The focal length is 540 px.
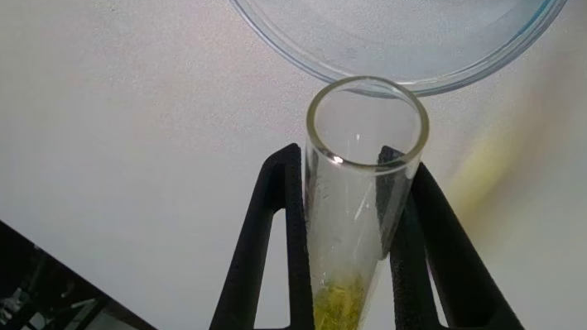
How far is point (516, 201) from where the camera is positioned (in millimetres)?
195

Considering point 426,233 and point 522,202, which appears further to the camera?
point 522,202

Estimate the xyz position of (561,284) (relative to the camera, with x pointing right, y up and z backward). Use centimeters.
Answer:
(10.7, -4.8, -21.0)

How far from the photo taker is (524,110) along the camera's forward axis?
17.1 cm

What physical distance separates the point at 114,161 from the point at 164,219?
4.6cm

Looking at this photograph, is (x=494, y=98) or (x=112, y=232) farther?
(x=112, y=232)

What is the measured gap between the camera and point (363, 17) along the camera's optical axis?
0.158m

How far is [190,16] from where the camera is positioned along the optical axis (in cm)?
21.4

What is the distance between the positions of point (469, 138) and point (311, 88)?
0.061m

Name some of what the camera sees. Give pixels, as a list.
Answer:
- yellow tube (354,219)
- beaker (305,46)

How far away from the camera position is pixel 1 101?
328 millimetres

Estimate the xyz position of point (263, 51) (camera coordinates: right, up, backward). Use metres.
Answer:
(-0.011, 0.043, -0.207)

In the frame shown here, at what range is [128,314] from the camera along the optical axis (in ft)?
8.249

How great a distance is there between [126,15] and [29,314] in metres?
1.255

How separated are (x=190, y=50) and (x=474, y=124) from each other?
0.118m

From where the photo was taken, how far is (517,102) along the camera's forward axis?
0.170 meters

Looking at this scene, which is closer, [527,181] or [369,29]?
[369,29]

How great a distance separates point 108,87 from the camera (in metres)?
0.268
